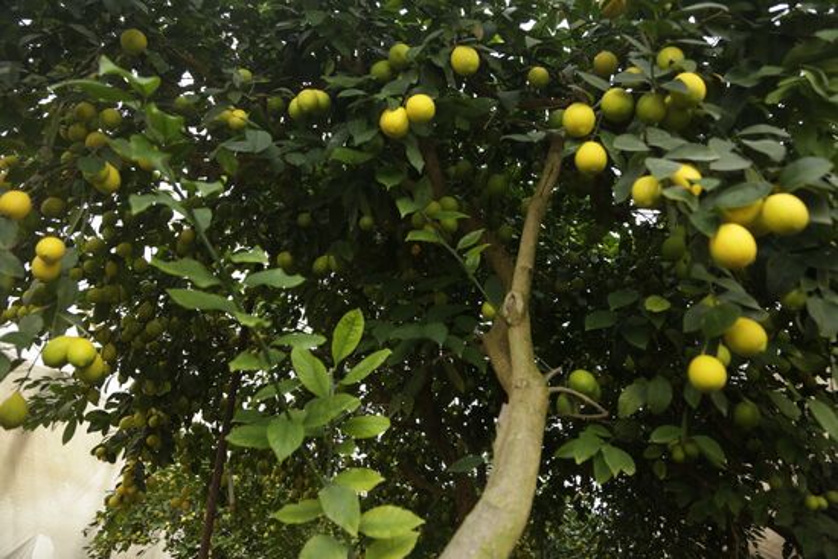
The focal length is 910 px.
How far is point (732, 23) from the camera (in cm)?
166.0
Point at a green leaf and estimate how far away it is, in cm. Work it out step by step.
Location: (186, 271)
Edges: (151, 259), (220, 282)
Size in pixels = sqrt((220 - 151)^2 + (282 - 259)^2) = 73 px
Actual size ≈ 9.8 cm
Depth = focal length * actual size / size in pixels = 910 * 9.8 / 73 = 122.2 cm
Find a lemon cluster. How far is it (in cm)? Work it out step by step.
Location: (76, 358)
Edges: (46, 344), (108, 372)
Size in pixels = sqrt((108 - 46)^2 + (372 - 344)^2) = 68 px
Actual size ≈ 11.9 cm
Depth = focal length * actual size / size in pixels = 910 * 11.9 / 68 = 159.2 cm
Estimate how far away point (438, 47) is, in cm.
186.8
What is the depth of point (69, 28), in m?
1.92
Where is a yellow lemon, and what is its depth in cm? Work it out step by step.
Location: (785, 214)
Edges: (762, 209), (808, 218)
Size in pixels = sqrt((808 - 762)^2 + (218 - 209)^2) = 47 px
Actual size ≈ 6.7 cm
Depth = focal length * actual size / size in pixels = 910 * 6.7 / 47 = 129.7 cm
